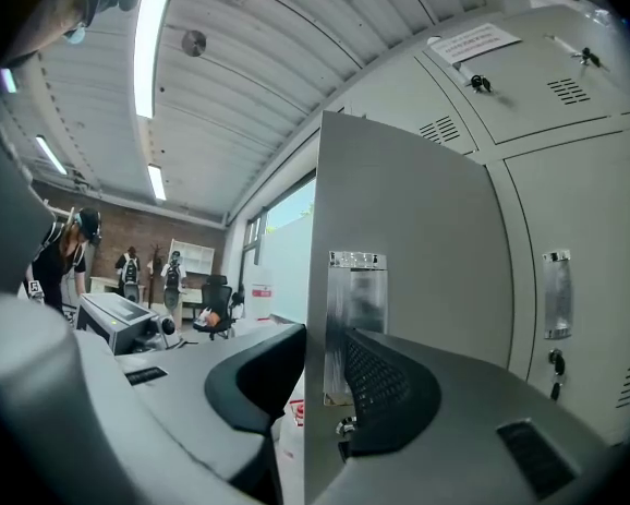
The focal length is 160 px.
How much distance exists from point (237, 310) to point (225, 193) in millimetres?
2239

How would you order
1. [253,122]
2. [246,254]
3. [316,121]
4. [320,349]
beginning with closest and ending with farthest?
[320,349]
[316,121]
[253,122]
[246,254]

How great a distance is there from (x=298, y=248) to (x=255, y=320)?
0.932 m

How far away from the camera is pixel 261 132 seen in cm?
164.2

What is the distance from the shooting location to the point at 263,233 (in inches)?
116.10

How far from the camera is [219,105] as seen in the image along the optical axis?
1230mm

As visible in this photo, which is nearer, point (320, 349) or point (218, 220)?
point (320, 349)

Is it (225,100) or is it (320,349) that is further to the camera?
(225,100)

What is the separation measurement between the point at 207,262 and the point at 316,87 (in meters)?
4.135

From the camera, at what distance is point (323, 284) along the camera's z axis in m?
0.109

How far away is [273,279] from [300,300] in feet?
1.607

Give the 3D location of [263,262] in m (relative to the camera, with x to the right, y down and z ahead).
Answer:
(-0.859, 0.167, 2.690)

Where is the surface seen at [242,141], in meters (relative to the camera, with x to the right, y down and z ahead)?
(-0.948, -1.397, 1.760)

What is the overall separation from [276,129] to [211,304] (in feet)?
8.853

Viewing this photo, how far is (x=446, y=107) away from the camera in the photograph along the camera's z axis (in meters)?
0.192

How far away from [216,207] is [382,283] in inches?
171.99

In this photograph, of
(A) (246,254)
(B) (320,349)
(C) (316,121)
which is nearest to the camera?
(B) (320,349)

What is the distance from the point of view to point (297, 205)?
7.160 feet

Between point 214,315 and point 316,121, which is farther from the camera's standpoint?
point 214,315

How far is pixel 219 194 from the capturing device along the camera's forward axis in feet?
9.955

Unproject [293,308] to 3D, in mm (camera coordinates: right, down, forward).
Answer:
(-246, 636, 1845)

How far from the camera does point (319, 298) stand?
0.108 metres

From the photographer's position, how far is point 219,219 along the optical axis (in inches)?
156.79
